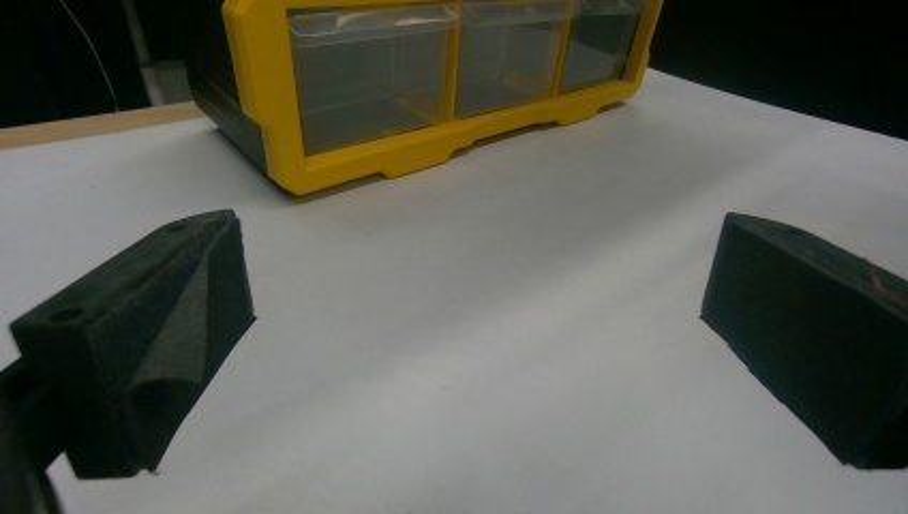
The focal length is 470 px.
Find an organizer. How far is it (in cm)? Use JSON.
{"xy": [347, 88], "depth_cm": 28.1}
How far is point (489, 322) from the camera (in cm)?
22.3
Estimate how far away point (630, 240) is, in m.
0.29
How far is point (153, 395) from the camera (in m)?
0.06
